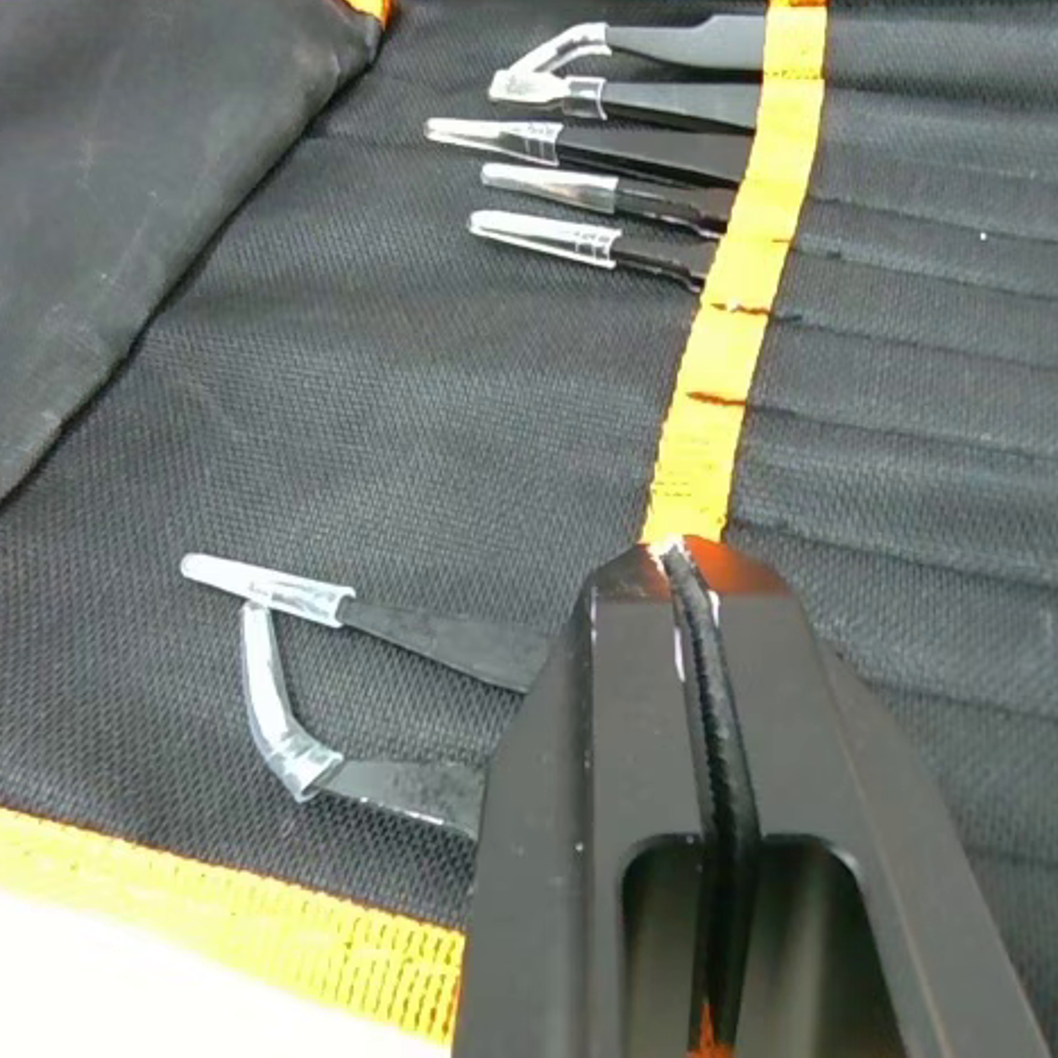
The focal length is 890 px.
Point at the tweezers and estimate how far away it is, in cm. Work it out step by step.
Position in the image: (669, 157)
Edges: (439, 141), (746, 161)
Apparent size = sqrt((746 - 439)^2 + (161 - 141)^2) = 308 px
True size: about 5.4 cm
Depth = focal length * true size / apparent size = 890 * 5.4 / 308 = 15.6 cm
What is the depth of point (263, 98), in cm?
15.8
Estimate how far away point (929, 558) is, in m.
0.103
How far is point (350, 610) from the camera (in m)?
0.106
